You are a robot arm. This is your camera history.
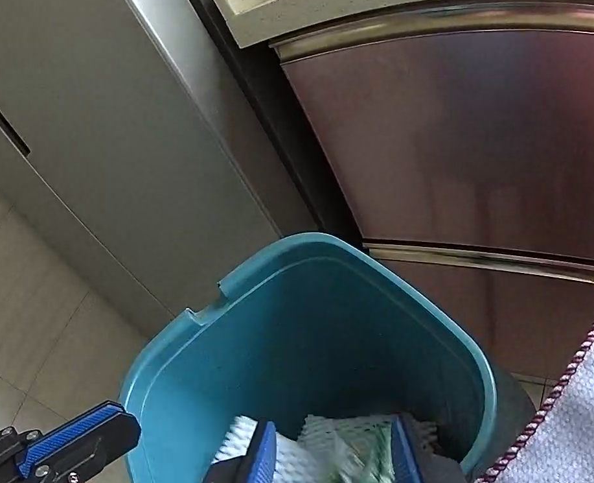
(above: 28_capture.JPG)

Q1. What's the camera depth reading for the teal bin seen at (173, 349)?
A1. 256 mm

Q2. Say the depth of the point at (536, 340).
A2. 526 mm

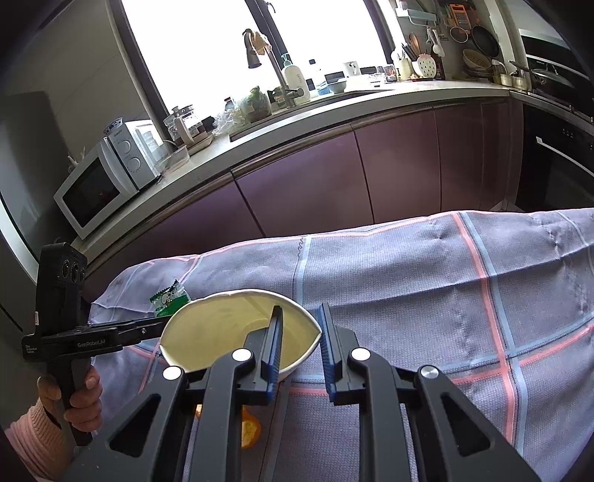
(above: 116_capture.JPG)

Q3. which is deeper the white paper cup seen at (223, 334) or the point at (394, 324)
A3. The point at (394, 324)

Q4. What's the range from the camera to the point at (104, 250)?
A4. 485 mm

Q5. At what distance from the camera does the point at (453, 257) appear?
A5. 161 mm

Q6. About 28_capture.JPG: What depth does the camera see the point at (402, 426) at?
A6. 100 mm

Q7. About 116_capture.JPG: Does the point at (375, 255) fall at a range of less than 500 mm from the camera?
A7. Yep

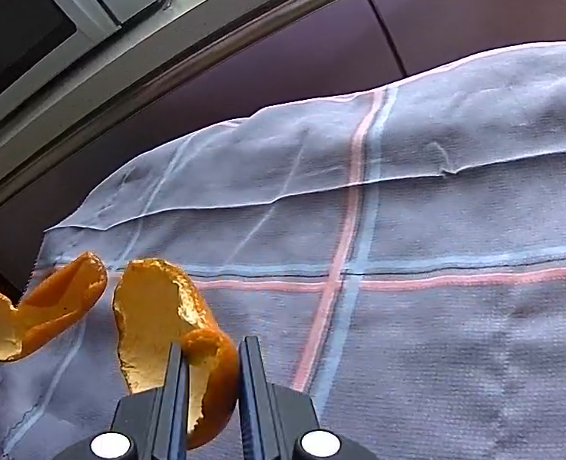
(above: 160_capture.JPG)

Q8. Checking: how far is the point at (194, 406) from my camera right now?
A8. 106 mm

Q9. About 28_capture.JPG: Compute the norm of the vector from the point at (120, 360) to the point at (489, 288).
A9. 1264 mm

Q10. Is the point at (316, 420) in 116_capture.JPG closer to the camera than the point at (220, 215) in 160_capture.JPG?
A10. Yep

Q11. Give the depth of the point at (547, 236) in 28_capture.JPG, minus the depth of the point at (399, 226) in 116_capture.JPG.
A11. 198 mm

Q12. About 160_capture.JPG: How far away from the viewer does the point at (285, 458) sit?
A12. 75 mm

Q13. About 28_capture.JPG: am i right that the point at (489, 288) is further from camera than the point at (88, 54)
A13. Yep

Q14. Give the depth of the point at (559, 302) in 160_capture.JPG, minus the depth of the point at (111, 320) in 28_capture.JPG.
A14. -1128 mm

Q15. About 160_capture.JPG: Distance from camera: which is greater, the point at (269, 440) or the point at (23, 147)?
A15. The point at (23, 147)

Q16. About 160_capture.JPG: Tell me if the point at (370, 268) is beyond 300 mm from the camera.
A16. Nope

